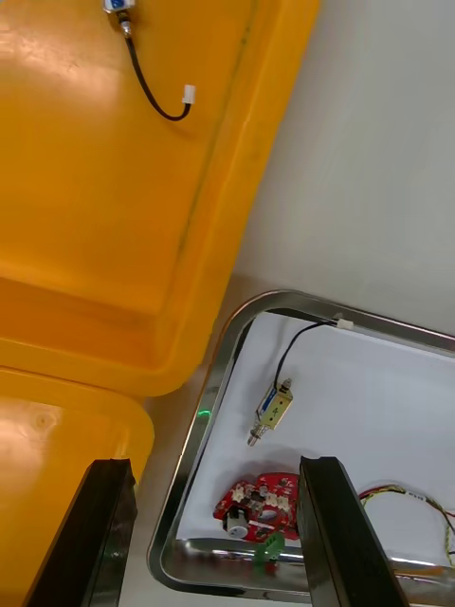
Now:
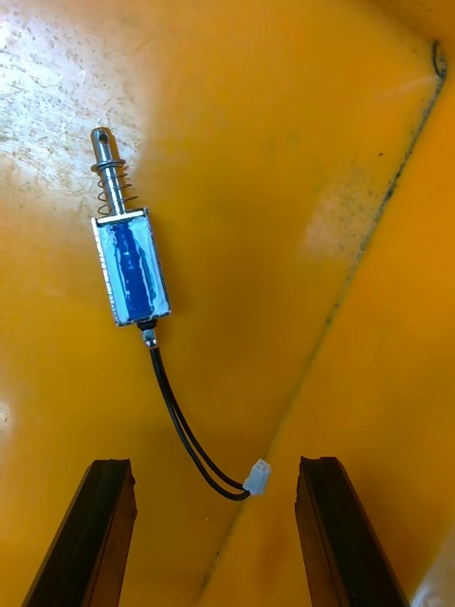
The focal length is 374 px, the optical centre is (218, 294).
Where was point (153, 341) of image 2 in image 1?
[129, 31]
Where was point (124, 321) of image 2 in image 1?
[111, 11]
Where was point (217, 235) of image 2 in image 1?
out of view
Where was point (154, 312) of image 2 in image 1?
[128, 4]
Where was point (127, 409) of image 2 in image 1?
[121, 101]
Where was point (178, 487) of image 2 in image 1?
[157, 165]
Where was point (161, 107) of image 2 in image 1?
out of view
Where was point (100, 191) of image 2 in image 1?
out of view
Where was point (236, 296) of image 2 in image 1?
[182, 20]
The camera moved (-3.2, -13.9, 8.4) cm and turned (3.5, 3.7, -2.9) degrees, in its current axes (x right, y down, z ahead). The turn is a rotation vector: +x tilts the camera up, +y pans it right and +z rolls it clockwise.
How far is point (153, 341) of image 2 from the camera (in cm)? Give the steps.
In image 1: (129, 31)
Lens distortion: small
Without the rotation = (129, 31) rotated by (-3.5, -3.7, 2.9) degrees = (120, 55)
Shift in y = 55 - 341 = -286 px
Pixels from centre = 55 - 294 = -239 px
Depth = (focal length * move down - pixels from centre * move ahead) / shift = (374 * (-13.9) - (-239) * 8.4) / (-286) = (-5198.6 - (-2007.6)) / (-286) = -3191 / (-286) = 11.2 cm
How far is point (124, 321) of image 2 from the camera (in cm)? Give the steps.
In image 1: (111, 11)
Lens distortion: too large to triangulate
Depth by eye: about 10.3 cm
